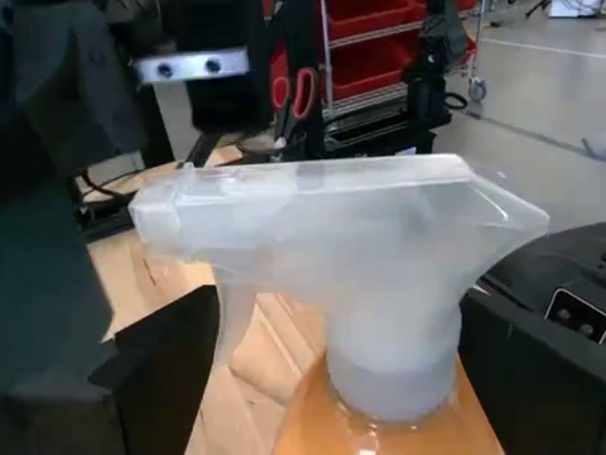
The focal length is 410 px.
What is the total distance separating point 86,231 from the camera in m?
0.58

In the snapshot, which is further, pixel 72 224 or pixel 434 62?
pixel 434 62

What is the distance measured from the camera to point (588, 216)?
1.88 metres

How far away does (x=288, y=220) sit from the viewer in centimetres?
8.6

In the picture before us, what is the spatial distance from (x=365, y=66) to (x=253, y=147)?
7.456 ft

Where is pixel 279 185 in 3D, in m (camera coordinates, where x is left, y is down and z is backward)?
(0.005, -0.009, -0.085)

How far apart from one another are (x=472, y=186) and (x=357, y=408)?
2.56 inches

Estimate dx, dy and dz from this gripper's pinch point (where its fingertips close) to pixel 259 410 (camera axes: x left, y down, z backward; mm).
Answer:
(46, 134, -234)

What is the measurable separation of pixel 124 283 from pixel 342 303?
464 millimetres

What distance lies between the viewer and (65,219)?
166 millimetres

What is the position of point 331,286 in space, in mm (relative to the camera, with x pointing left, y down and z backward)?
(-6, 13, -94)

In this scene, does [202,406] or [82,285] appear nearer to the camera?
[82,285]

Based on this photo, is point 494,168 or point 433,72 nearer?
point 433,72

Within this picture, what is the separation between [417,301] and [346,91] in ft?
8.87

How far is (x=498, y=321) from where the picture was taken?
0.09m

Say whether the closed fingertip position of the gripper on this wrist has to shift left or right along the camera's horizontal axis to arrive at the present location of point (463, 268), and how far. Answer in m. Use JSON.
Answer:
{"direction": "right", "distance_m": 0.027}

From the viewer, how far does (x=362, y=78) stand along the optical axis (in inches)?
104.56

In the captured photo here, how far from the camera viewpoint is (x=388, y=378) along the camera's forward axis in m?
0.10

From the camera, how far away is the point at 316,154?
0.64m

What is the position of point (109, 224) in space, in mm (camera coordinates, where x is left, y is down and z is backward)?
(281, -5, -587)

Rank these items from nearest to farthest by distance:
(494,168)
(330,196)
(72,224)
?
1. (330,196)
2. (72,224)
3. (494,168)

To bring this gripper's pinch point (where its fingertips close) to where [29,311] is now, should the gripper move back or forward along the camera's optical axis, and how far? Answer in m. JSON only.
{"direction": "forward", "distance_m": 0.031}

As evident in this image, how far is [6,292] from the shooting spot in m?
0.13

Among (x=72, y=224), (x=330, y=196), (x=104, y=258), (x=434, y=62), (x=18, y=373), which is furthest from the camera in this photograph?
(x=434, y=62)

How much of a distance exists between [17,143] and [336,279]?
0.416 ft

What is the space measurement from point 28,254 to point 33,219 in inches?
0.54

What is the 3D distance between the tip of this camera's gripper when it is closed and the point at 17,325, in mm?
107
